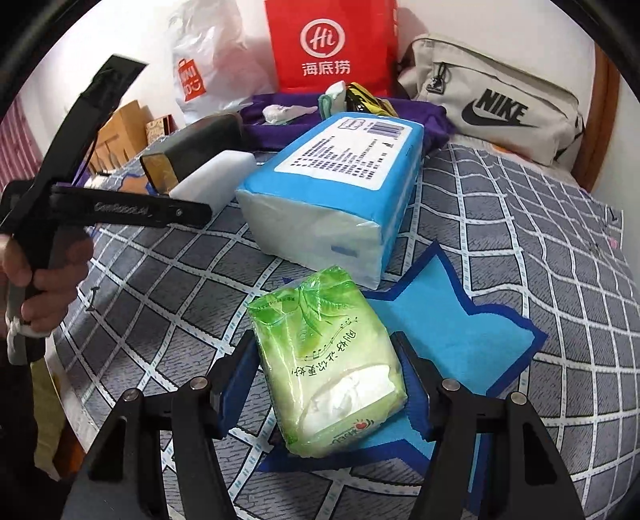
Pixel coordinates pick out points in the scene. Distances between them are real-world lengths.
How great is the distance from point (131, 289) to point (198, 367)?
0.10m

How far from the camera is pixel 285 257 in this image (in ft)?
0.54

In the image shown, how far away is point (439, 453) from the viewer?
0.05m

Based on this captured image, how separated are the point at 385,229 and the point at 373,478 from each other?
11.6 centimetres

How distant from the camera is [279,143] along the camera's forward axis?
0.893 ft

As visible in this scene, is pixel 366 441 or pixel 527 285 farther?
pixel 527 285

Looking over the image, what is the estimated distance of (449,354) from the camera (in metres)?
0.11

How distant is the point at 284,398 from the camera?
0.296 feet

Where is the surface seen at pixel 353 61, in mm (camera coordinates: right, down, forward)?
(50, -375, 316)

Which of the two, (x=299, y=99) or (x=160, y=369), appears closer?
(x=160, y=369)

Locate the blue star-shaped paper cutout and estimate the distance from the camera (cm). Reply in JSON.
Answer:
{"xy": [460, 332], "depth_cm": 11.9}

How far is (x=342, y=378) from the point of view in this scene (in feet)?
0.30

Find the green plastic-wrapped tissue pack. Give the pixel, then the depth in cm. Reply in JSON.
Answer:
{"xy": [326, 368], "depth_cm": 9.5}

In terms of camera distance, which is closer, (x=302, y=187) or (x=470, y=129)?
(x=302, y=187)

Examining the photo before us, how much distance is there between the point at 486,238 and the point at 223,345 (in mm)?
200

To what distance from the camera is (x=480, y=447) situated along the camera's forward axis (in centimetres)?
7.9

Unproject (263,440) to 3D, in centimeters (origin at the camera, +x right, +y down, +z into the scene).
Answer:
(-3.0, 8.2, 9.7)

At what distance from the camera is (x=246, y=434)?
0.325 ft

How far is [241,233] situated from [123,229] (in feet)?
0.58
